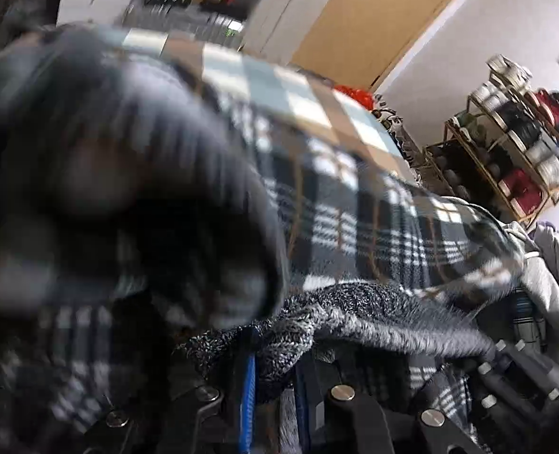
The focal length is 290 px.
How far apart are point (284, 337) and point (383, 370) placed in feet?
0.32

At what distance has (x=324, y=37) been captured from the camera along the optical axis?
1.72 meters

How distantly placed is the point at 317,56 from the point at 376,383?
7.128 ft

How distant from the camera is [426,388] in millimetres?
145

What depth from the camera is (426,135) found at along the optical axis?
1791mm

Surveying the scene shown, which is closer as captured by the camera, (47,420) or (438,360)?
(47,420)

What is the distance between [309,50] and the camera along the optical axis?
1797 millimetres

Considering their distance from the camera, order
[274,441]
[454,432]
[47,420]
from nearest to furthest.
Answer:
[454,432] → [47,420] → [274,441]

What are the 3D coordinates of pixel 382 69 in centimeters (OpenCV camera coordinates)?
(81.8, -128.7, 202.4)

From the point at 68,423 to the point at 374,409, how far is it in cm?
13.1

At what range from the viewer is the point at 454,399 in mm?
141

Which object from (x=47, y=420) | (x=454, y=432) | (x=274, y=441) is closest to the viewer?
(x=454, y=432)

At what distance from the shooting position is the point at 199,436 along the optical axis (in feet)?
0.18

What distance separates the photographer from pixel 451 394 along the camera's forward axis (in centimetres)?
14.4

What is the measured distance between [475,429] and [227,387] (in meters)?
0.19

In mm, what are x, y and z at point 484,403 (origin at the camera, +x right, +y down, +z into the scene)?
(152, 122, 145)

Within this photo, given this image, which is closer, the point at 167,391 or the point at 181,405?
the point at 181,405

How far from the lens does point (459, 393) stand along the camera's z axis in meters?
0.15

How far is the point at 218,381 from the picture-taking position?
0.253 feet

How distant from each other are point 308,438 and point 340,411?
11 mm

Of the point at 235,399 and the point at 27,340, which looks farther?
the point at 27,340

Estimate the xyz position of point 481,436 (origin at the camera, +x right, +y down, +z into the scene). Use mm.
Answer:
(146, 140, 129)
